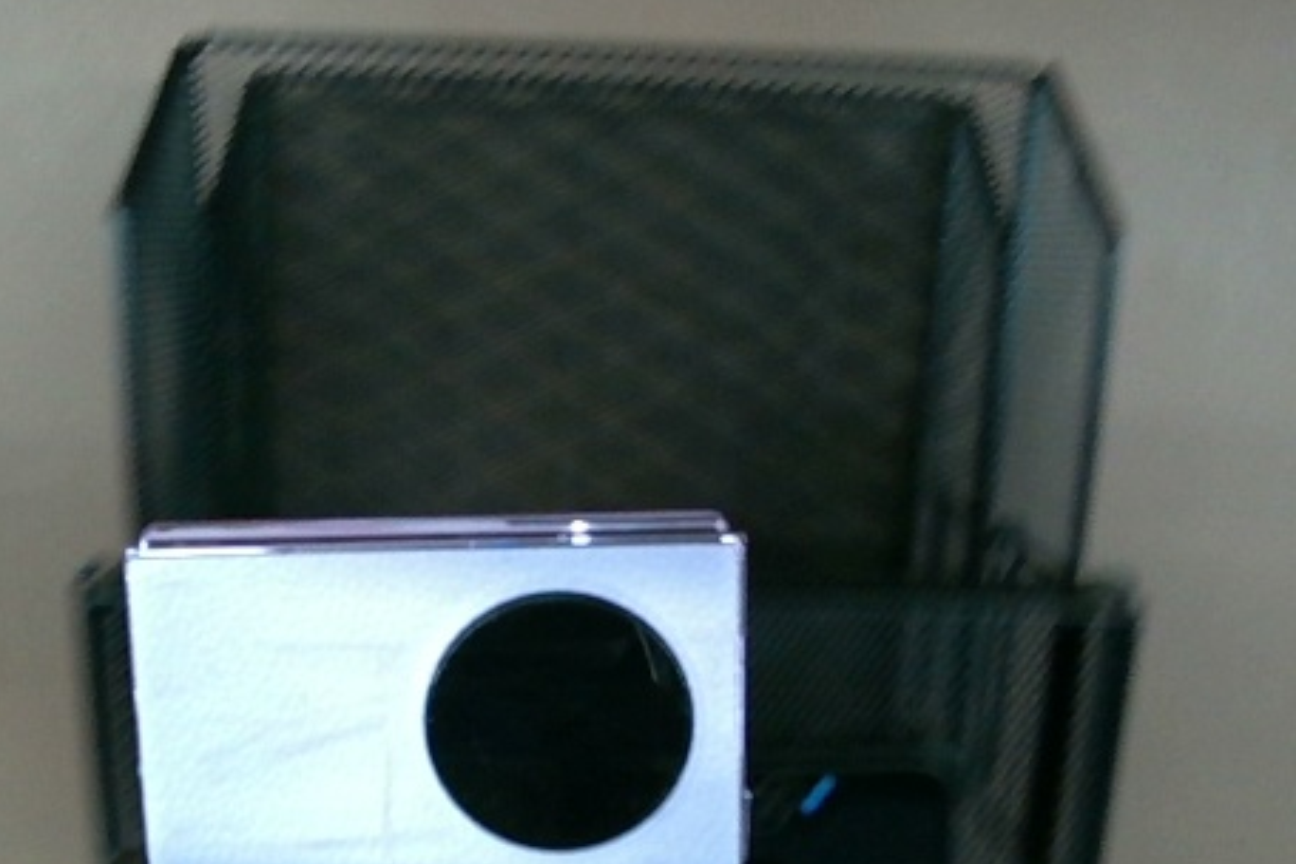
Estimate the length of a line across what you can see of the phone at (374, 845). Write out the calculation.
Physical size ≈ 7.6 cm
Opposite edges: (147, 849), (746, 841)
Size in pixels = √((746 - 147)² + (849 - 841)²) = 599 px
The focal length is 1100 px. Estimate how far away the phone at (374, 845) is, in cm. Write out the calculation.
Distance from the camera = focal length × physical size / size in pixels = 1100 × 7.6 / 599 = 14.0 cm
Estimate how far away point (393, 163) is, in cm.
37.7
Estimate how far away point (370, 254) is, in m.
0.385
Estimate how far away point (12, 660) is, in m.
0.418
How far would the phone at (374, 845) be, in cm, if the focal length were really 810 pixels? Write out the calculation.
Distance from the camera = focal length × physical size / size in pixels = 810 × 7.6 / 599 = 10.3 cm
